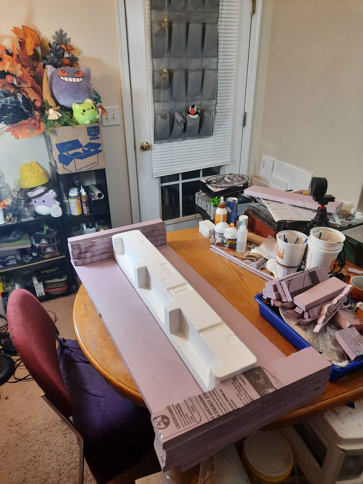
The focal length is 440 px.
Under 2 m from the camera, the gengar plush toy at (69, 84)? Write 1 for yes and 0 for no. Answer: 0
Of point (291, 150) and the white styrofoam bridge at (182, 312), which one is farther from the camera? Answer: point (291, 150)
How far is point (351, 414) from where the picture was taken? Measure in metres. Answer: 1.45
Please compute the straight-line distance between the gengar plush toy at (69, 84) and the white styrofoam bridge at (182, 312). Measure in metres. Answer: 1.60
